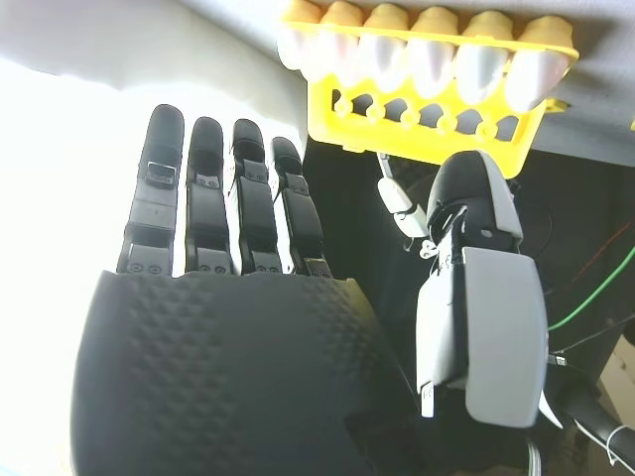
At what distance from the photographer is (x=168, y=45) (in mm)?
398

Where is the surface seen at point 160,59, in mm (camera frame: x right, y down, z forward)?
(-206, -255, 396)

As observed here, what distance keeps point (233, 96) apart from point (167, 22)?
0.426 ft

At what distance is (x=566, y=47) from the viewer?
219 millimetres

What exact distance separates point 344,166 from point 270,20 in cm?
38.1

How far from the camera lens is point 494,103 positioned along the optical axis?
12.91 inches

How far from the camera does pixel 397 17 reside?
268 millimetres

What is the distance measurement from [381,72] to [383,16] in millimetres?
52

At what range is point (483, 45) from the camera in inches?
9.60

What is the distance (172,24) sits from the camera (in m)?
0.394

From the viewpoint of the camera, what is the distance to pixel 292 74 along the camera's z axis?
56.7cm

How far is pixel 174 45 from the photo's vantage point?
0.403 m

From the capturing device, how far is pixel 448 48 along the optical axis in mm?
261

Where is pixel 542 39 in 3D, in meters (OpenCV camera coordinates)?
(0.167, -0.163, 0.223)

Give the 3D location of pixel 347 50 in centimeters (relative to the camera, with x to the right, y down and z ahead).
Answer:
(2.9, -20.8, 31.3)
